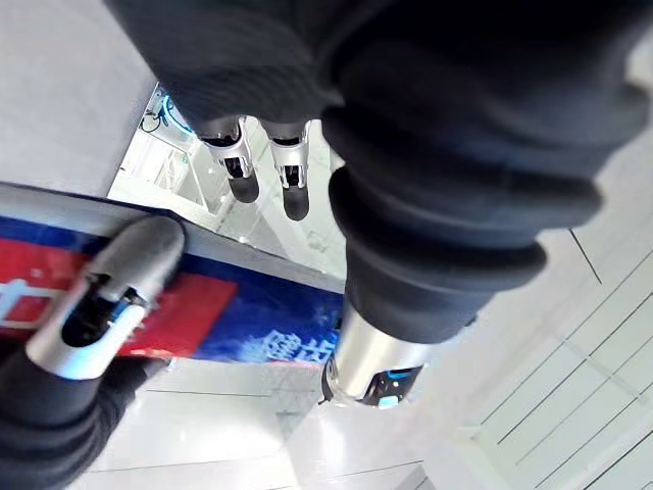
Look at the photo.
### How far does the point at (11, 71) lie from the point of view of this shot?
About 0.268 m.

### How much farther from the viewer is the point at (222, 323) than the point at (367, 344)?
Around 0.024 m, I think.

### Could you work out the distance between the point at (222, 323) and the point at (269, 51)?
0.110 m or so.

### I want to know how far the point at (11, 71) is from the point at (243, 247).
~0.322 m

### Order the point at (428, 274) and the point at (243, 247) by distance to the camera: which is closest?
The point at (428, 274) is in front.

### What's the camera depth reading for the point at (225, 47)?
The depth is 0.067 m.

### What depth would a depth sensor at the camera report for the point at (269, 51)?
I'd say 0.067 m.

